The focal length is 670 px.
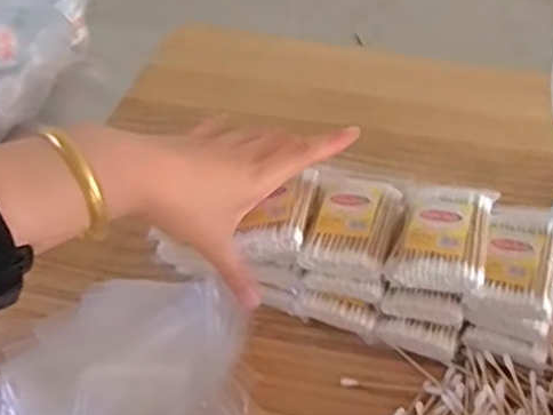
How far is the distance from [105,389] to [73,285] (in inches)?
4.14

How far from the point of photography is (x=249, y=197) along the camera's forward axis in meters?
0.453

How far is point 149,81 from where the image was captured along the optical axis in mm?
697

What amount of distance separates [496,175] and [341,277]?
18.8 centimetres

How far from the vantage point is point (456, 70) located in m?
0.659

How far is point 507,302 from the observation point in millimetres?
402

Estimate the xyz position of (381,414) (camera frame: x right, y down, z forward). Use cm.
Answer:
(7.0, 13.9, 44.4)

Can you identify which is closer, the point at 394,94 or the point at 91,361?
the point at 91,361

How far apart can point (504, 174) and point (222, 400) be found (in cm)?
29.0

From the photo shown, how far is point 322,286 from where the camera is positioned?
0.461 metres

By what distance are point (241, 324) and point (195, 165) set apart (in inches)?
5.17

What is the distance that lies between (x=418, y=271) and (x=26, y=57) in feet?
1.689

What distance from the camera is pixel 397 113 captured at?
0.629 metres

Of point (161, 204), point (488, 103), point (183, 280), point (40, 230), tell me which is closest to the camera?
point (40, 230)

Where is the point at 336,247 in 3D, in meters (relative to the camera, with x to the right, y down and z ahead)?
(0.041, 0.027, 0.449)

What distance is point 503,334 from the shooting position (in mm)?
424

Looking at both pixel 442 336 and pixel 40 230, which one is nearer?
pixel 40 230

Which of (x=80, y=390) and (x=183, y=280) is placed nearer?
(x=80, y=390)

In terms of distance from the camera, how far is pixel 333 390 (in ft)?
1.519

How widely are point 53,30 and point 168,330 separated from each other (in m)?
0.419

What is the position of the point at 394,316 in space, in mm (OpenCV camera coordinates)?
(80, 74, 448)

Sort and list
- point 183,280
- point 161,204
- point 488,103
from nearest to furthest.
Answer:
point 161,204, point 183,280, point 488,103

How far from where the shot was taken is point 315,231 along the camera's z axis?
18.26 inches
